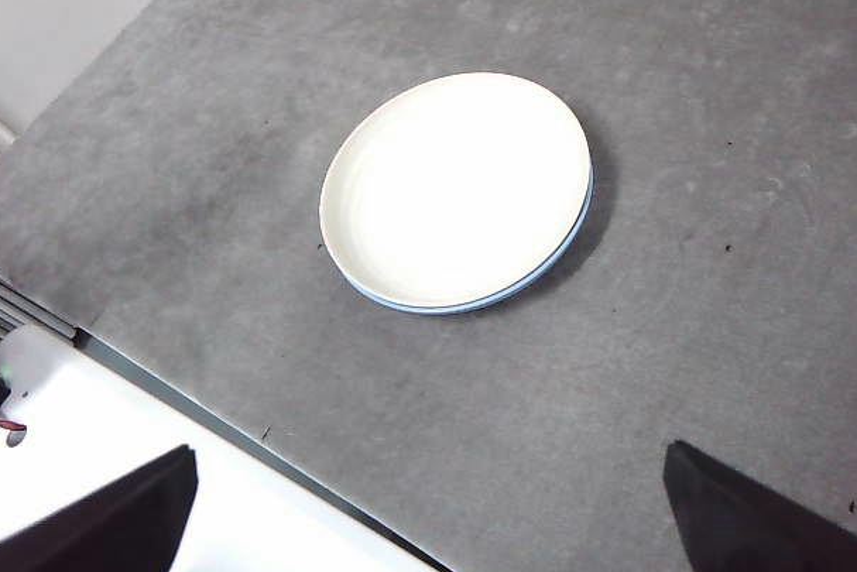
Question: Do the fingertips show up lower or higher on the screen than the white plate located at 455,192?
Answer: lower

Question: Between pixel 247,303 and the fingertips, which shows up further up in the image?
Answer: pixel 247,303

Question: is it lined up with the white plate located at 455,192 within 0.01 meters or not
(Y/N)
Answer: N

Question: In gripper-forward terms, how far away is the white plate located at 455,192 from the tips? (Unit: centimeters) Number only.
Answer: 38.0

